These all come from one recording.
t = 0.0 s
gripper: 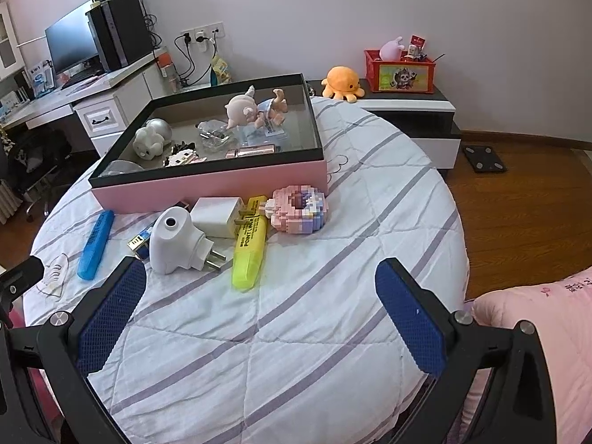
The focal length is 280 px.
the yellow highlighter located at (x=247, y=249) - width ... 0.028 metres.
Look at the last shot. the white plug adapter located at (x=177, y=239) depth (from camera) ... 0.219 metres.
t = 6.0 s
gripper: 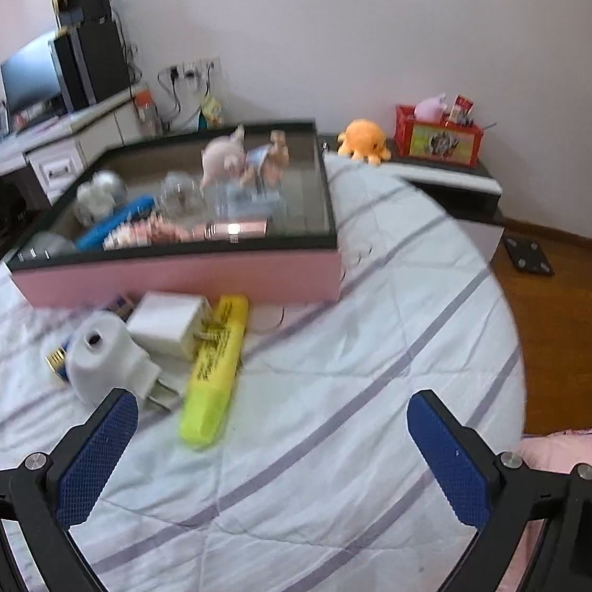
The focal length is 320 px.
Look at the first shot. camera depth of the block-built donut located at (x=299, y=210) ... 0.244 metres.
